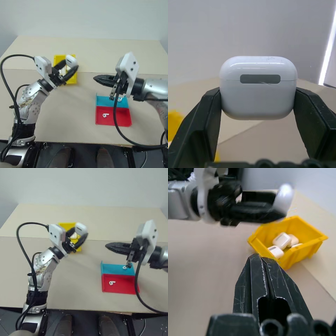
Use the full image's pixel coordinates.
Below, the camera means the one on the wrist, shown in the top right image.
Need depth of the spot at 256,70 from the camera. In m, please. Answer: Looks like 0.081m.
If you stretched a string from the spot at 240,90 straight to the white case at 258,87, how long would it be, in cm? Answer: Estimated: 1.1cm.
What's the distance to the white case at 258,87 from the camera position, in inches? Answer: Roughly 3.3in from the viewpoint.
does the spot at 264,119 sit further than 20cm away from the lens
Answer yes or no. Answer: No.
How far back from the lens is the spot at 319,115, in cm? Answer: Around 6.6cm.
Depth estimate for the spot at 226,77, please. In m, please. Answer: Close to 0.081m.
